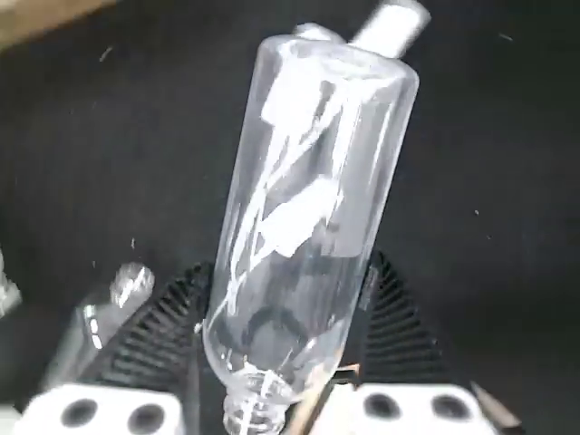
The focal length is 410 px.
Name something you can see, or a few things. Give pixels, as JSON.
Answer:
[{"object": "clear capless bottle", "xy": [308, 218]}]

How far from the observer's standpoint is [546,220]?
19.5 centimetres

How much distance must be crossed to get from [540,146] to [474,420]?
15.5 centimetres

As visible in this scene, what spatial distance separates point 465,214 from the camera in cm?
19.9

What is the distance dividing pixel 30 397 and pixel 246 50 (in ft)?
0.863

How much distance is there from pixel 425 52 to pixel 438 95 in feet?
0.064

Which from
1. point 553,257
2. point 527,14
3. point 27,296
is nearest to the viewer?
point 527,14

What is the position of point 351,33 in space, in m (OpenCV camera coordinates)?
(0.029, -0.079, 0.180)

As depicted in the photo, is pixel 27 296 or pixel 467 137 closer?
pixel 467 137

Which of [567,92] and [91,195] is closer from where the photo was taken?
[567,92]

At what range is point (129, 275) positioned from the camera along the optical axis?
0.231m

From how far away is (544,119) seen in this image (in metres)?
0.182

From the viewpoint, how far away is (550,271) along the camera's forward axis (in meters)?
0.203

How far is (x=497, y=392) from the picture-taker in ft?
0.747

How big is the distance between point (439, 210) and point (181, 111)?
13.4 centimetres

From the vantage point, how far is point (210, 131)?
0.662 ft

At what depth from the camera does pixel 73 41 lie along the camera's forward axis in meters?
0.196

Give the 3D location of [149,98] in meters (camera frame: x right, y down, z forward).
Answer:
(-0.066, -0.056, 0.200)
